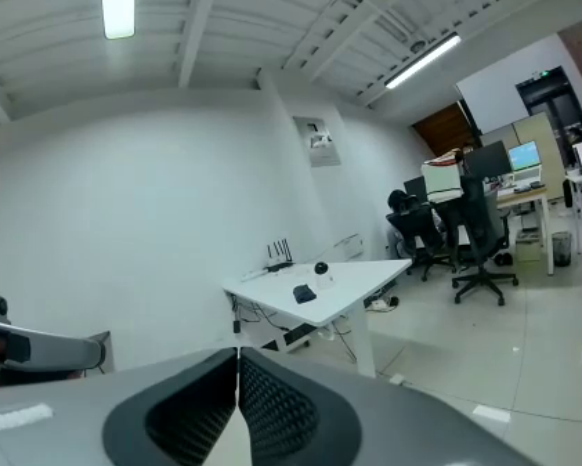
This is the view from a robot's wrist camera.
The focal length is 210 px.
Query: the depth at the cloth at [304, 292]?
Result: 0.82 m
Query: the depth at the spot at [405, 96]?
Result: 3.29 m
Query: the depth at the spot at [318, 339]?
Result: 1.77 m
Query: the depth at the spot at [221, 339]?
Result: 1.47 m
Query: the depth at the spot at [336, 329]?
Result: 1.86 m
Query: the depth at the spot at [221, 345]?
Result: 1.46 m
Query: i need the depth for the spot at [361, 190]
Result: 2.47 m
